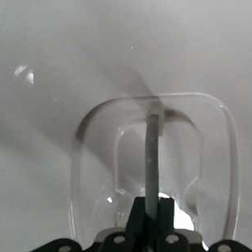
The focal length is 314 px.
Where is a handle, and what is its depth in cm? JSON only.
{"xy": [153, 153], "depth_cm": 15.6}
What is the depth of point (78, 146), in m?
0.195
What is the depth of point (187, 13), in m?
0.178
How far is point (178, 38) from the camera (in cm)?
18.2
